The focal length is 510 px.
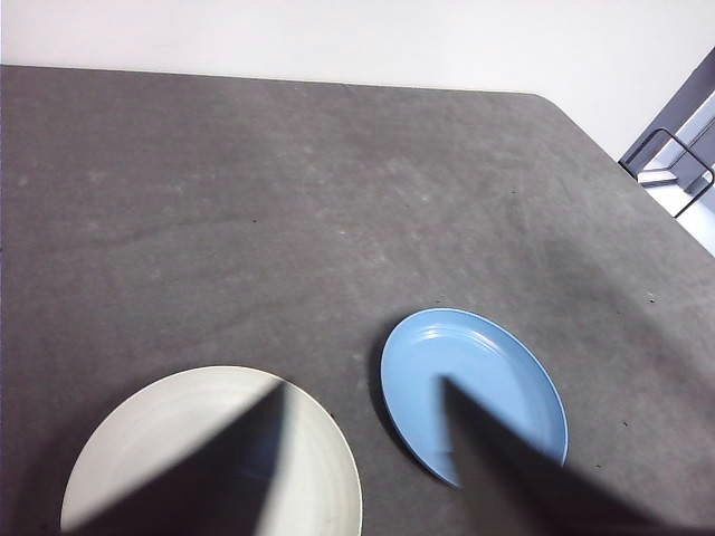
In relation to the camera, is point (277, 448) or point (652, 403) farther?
point (652, 403)

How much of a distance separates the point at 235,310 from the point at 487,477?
0.43 metres

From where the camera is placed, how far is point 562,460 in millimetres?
494

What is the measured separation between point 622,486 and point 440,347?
0.747ft

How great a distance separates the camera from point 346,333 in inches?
20.37

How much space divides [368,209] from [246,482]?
1.935 feet

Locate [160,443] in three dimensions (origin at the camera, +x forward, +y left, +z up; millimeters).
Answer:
(386, 155, -133)

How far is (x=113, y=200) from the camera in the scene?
0.52 metres

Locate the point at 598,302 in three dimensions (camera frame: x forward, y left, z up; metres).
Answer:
(0.713, -0.325, -0.047)

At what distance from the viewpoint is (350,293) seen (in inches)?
21.86

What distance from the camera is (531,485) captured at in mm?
75

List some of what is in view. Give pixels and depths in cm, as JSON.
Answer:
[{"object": "blue plate", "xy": [492, 370], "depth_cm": 54.8}, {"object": "white plate", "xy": [169, 448], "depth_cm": 38.7}]

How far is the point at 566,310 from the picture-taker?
675 mm

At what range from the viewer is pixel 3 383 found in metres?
0.38

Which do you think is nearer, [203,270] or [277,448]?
[277,448]

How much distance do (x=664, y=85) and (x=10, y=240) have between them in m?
1.53

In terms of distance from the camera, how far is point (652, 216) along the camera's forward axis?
0.95 meters

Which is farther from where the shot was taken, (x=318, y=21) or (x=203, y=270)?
(x=318, y=21)
